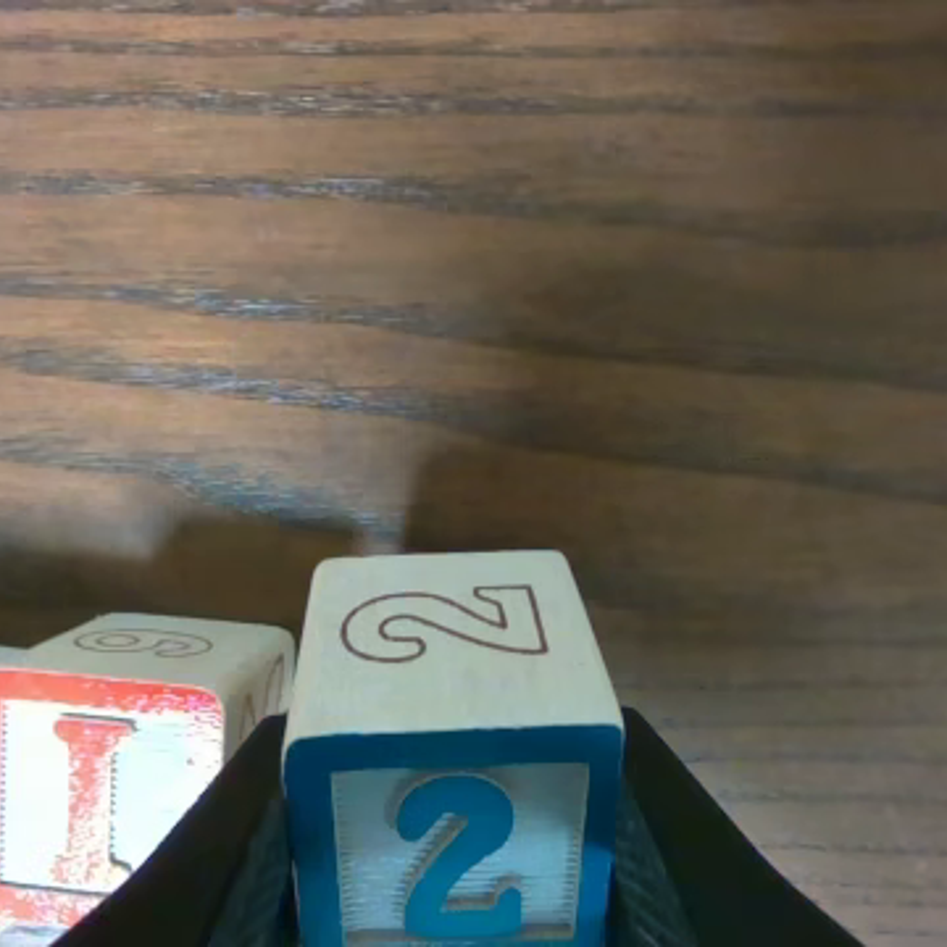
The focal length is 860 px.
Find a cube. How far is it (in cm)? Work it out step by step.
Location: (456, 714)
Endpoints: (285, 749), (622, 749)
Span in the image = 622 - 285 = 337 px
Actual span ~ 3.0 cm
Distance = focal length * actual span / span in the image = 860 * 3.0 / 337 = 7.7 cm
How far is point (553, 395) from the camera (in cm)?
11.9
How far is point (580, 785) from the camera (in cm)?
7.6
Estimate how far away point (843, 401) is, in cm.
11.5
